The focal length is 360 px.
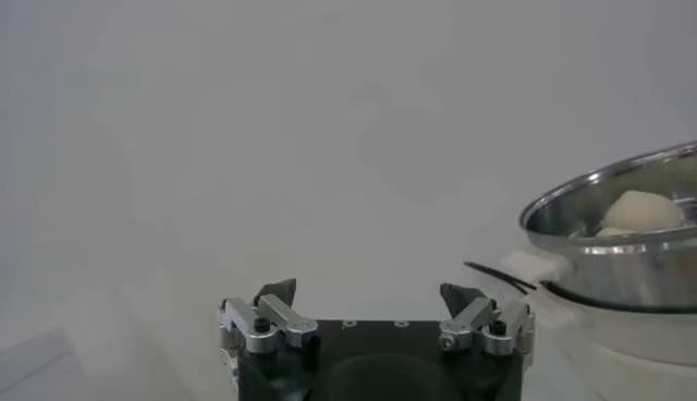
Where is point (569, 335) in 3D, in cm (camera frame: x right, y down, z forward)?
(24.5, 14.9, 39.8)

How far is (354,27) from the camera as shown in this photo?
62.9cm

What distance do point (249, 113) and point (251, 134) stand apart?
0.037m

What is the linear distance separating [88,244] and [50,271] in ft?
0.292

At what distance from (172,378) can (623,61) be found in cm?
101.5

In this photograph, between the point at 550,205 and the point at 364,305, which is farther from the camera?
the point at 364,305

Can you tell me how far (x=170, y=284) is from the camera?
0.655m

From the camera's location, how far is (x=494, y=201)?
66.0cm

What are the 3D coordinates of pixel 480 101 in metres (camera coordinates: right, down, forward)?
(0.235, -0.180, 0.643)

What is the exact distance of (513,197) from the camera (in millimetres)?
660

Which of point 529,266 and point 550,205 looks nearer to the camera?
point 529,266

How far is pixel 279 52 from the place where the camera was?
0.631 metres

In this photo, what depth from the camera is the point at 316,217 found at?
0.653m

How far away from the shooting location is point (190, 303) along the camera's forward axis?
2.160 ft

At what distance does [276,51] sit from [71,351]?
2.118 feet

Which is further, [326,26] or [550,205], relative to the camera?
[326,26]

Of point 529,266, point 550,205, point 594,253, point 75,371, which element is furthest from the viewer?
point 75,371

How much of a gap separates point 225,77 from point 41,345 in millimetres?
553

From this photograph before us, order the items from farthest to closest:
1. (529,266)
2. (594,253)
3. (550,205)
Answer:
(550,205)
(529,266)
(594,253)

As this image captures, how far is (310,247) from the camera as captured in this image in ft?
2.156

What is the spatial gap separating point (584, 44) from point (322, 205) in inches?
21.72

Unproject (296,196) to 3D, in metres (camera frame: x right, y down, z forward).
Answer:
(-0.097, -0.010, 0.649)

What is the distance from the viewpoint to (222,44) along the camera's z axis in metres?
0.629
